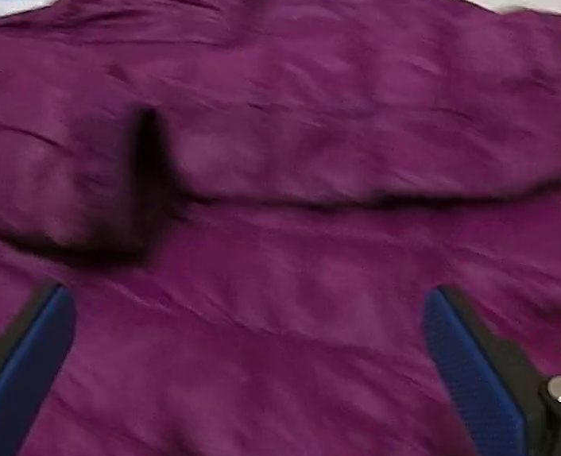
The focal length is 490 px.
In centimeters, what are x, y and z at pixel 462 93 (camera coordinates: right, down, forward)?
(11.1, -7.8, 27.3)

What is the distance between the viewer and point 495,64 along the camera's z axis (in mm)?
276

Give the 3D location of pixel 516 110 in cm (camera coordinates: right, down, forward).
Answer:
(13.7, -6.3, 25.3)

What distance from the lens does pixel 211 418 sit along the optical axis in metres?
0.166

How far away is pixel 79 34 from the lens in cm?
39.2

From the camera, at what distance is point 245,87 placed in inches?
11.97

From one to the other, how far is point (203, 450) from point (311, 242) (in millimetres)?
101

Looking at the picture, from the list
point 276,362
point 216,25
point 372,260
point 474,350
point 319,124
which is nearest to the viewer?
point 474,350

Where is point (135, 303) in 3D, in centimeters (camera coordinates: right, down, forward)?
(-6.1, 3.3, 20.2)

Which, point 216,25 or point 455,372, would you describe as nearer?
point 455,372

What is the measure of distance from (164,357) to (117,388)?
2.2 centimetres

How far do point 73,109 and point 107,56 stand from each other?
15.4cm

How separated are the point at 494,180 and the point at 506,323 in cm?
7.6

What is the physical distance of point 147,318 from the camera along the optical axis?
0.196 m

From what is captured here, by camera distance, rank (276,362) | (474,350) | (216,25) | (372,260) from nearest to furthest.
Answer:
(474,350)
(276,362)
(372,260)
(216,25)

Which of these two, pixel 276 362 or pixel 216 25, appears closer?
pixel 276 362

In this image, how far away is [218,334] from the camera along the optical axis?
189mm

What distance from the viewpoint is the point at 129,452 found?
0.157m

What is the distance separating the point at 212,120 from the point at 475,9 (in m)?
0.230

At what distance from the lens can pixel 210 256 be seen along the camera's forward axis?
8.52 inches

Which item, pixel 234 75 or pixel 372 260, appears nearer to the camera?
pixel 372 260

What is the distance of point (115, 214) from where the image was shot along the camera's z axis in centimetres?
21.3

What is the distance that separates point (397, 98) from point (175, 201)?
5.61 inches
